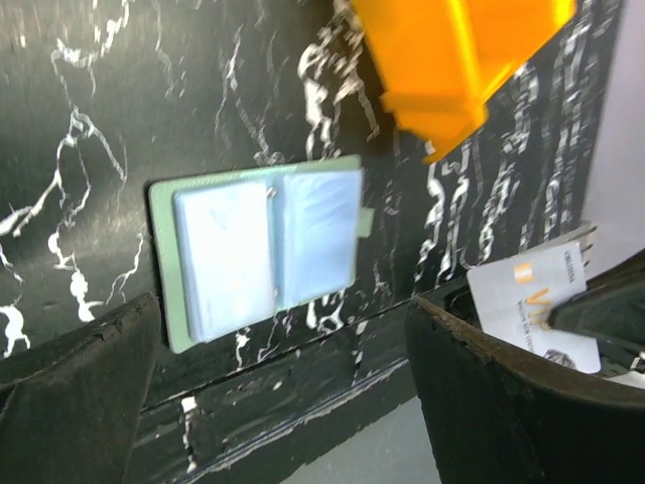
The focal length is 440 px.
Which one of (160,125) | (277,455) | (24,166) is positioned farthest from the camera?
(277,455)

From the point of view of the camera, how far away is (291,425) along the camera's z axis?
0.35 metres

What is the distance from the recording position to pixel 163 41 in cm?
21.8

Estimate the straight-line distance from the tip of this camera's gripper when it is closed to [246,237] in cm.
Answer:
12.6

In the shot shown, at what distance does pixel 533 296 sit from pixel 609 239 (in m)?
0.57

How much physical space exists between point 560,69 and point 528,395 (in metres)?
0.55

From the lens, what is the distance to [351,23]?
0.30m

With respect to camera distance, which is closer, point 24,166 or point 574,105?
point 24,166

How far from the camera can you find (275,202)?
0.918ft

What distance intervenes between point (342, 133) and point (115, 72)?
160 millimetres

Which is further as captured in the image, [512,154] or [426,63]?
[512,154]

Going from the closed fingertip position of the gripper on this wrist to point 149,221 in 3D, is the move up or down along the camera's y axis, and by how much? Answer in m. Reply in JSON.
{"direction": "up", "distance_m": 0.031}

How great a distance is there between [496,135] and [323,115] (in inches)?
9.40

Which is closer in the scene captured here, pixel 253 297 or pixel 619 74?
pixel 253 297

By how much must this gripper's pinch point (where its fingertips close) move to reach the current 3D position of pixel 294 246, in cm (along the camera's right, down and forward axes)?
(-0.5, -1.6, 14.9)

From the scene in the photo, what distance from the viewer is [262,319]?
0.958 feet

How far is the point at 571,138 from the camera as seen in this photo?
1.922 feet

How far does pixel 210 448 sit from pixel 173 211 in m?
0.18

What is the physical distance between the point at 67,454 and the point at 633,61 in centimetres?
76.2

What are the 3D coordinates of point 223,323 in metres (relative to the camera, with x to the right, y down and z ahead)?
(-0.063, 0.051, 0.270)

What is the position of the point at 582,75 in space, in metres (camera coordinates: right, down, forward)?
(0.318, -0.205, 0.559)

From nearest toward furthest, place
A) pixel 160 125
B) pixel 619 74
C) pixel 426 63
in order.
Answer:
pixel 160 125 → pixel 426 63 → pixel 619 74

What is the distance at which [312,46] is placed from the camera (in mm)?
282

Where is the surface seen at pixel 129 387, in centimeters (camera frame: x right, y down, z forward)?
(-5.2, 3.9, 11.2)

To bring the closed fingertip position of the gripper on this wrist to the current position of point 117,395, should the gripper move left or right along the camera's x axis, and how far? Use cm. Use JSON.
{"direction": "left", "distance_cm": 3.6}

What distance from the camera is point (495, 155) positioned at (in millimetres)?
468

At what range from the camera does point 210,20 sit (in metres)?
0.23
